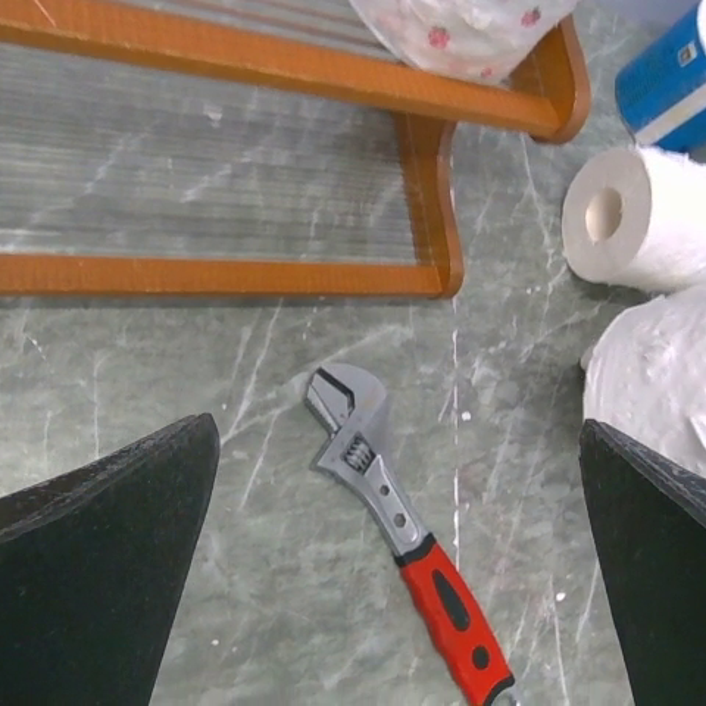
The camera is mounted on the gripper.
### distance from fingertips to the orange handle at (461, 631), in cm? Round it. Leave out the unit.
28

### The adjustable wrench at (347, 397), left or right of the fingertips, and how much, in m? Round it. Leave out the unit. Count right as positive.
-0.04

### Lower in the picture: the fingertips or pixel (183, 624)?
pixel (183, 624)

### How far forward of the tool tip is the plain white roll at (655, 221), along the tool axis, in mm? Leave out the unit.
282

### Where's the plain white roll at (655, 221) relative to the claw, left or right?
right

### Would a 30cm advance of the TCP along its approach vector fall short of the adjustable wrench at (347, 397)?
no

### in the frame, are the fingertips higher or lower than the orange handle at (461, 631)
higher

